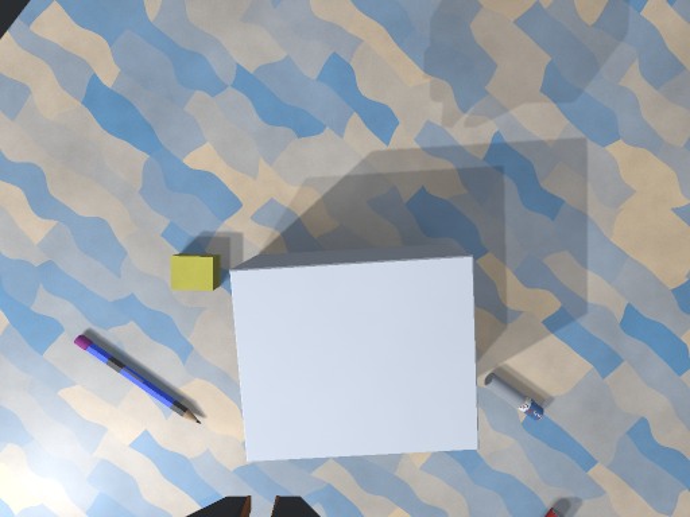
Looking at the image, how far left or right of the fingertips is the box at x=356, y=352? [centimetres]

3.0 to the right

Estimate the distance between the camera and the pencil at x=134, y=377. [centimetres]

32.2

In gripper-forward terms, how far away is the box at x=356, y=352 from the tips? [centimetres]

11.7

Relative to the gripper, how far over to the left or right is the block at x=194, y=271? [centimetres]

7.4 to the left

Relative to the gripper, is the battery at x=514, y=396 on the left? True or false?

False

